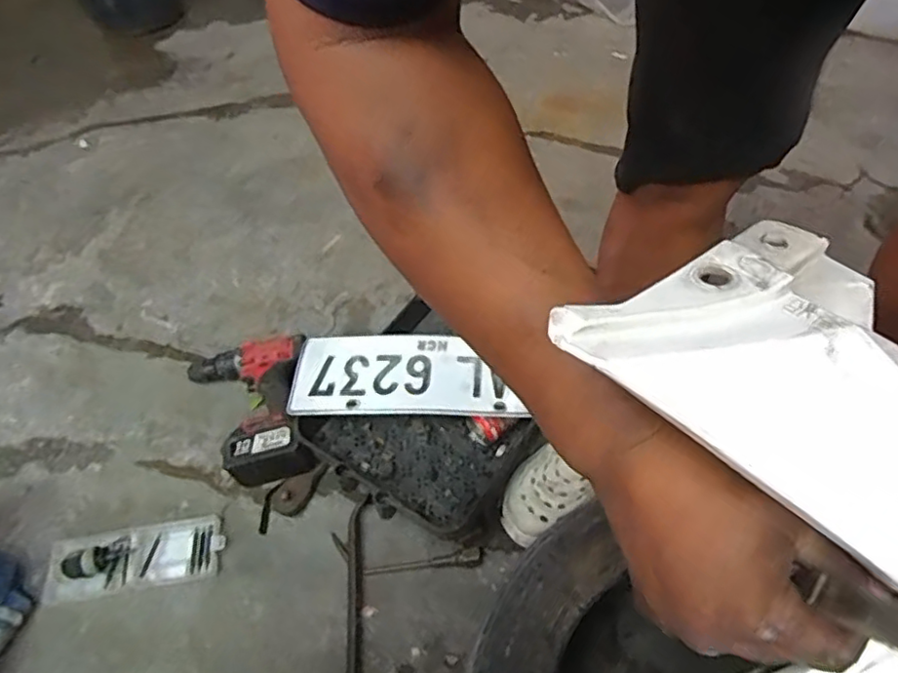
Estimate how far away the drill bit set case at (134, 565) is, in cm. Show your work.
Opposite edges: (46, 577), (226, 544)
Physical span ≈ 25.4 cm
Apparent span = √((226 - 46)² + (577 - 544)²) = 183 px
Focal length ≈ 620 px
Depth = focal length × physical span / apparent span = 620 × 25.4 / 183 = 86.1 cm
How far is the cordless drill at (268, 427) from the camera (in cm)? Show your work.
Opposite edges: (243, 343), (273, 483)
Physical span ≈ 22.2 cm
Apparent span = √((273 - 243)² + (483 - 343)²) = 143 px
Depth = focal length × physical span / apparent span = 620 × 22.2 / 143 = 96.3 cm
